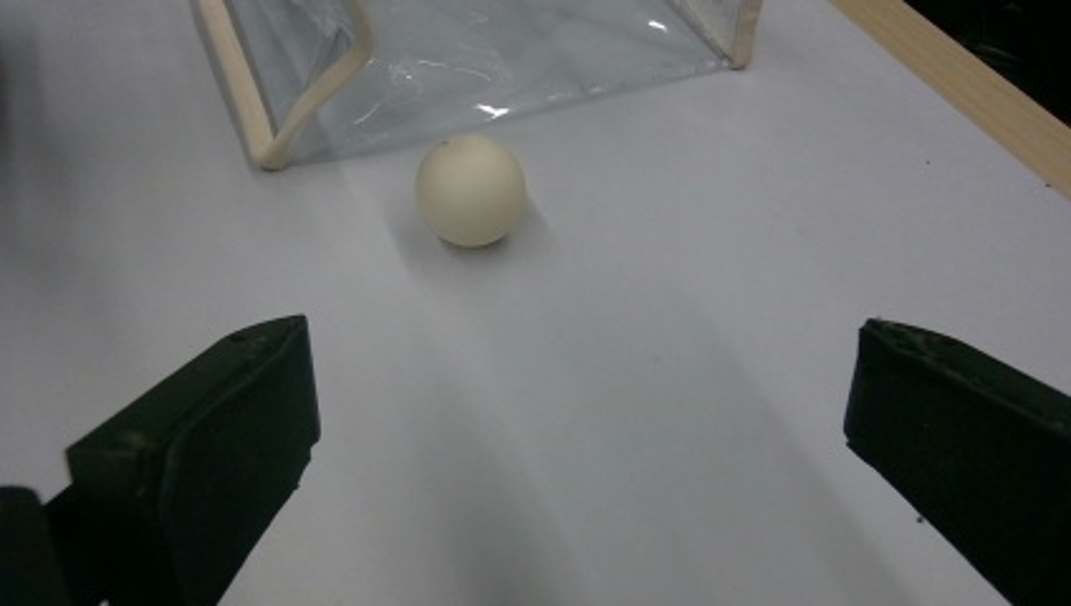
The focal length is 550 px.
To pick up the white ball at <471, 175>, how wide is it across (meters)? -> about 0.038 m
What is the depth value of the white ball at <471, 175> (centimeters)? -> about 18.3 cm
